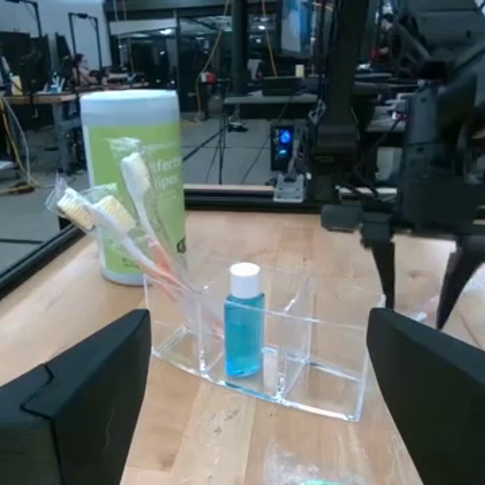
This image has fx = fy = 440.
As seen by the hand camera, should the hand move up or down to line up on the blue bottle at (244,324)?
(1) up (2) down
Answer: 2
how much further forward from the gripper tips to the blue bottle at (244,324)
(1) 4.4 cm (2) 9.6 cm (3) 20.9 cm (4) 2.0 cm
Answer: 3
